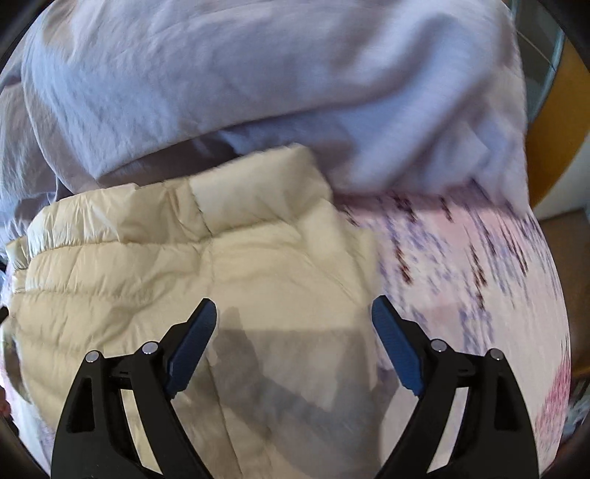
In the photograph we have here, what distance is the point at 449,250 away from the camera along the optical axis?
0.131 metres

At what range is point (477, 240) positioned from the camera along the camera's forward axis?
0.435ft

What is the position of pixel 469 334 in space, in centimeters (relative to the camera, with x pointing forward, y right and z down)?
(10.4, 11.3, 6.1)

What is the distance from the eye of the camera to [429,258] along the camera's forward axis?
13.0cm

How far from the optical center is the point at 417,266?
0.427ft

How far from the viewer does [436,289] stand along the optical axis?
12.0 centimetres

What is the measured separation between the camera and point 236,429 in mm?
82

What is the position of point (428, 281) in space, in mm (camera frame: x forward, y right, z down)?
(123, 84, 26)

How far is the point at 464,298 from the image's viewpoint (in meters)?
0.116

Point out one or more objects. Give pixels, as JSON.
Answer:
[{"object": "lilac duvet", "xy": [258, 74]}]

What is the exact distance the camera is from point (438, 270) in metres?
0.126
